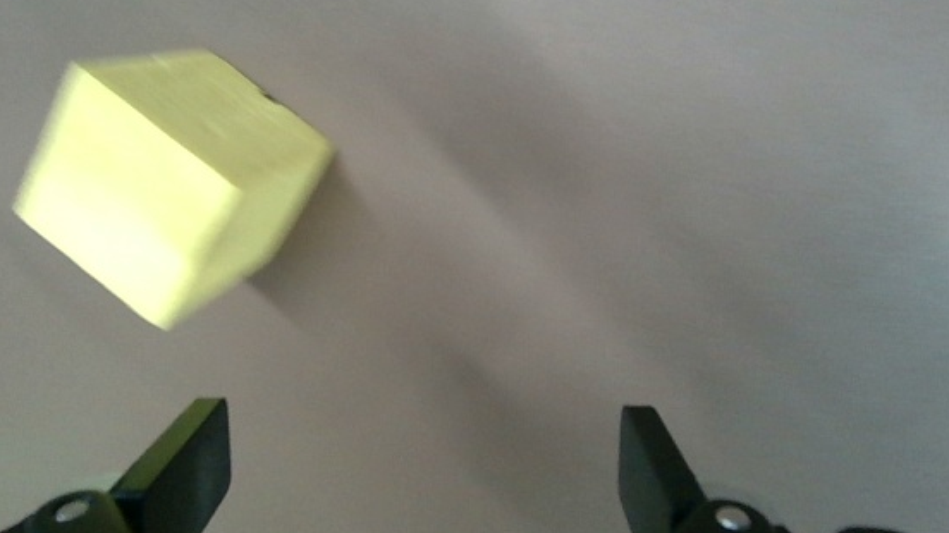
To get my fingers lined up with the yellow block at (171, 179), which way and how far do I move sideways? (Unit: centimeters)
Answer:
7.6cm left to line up with the yellow block at (171, 179).
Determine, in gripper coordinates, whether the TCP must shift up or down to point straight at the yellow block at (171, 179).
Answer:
In the tool frame, the vertical direction toward the yellow block at (171, 179) is up.
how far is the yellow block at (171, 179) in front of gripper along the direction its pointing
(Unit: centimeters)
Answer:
Estimated 3.3cm.
